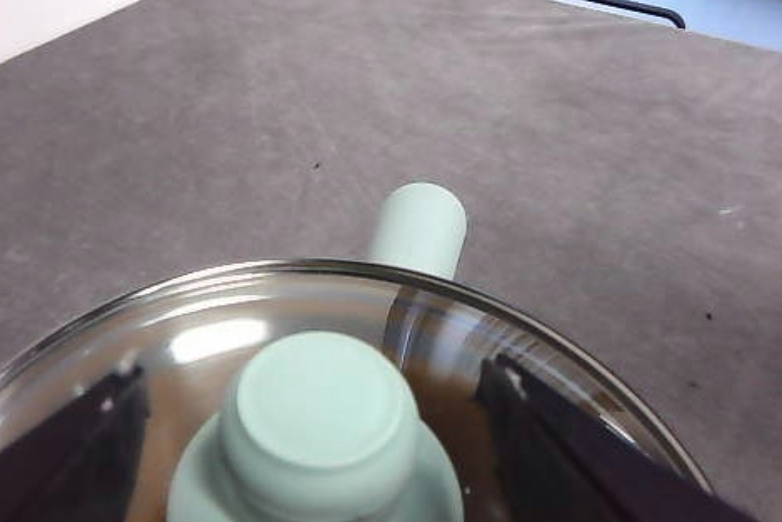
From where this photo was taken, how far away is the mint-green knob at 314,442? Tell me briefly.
About 11.0 cm from the camera.
